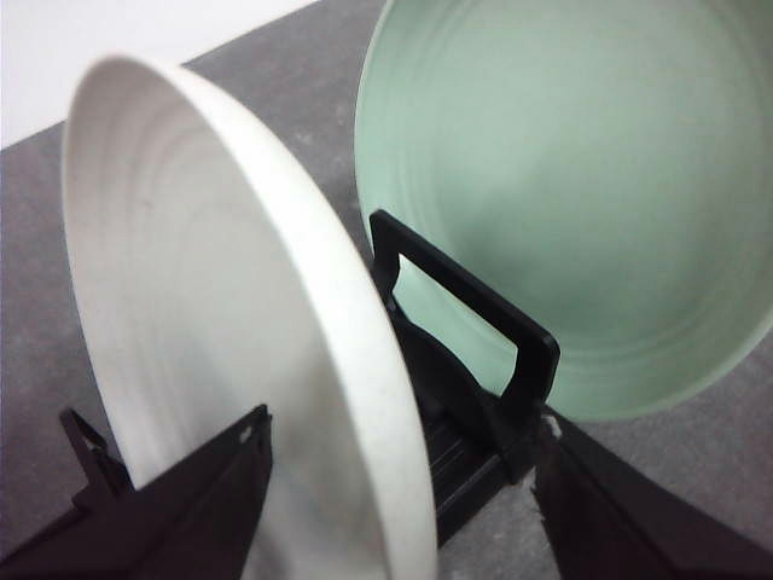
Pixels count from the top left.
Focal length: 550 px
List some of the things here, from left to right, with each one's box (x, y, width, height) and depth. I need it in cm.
white plate: [63, 57, 373, 523]; 19.1 cm
light green plate: [355, 0, 418, 419]; 21.8 cm

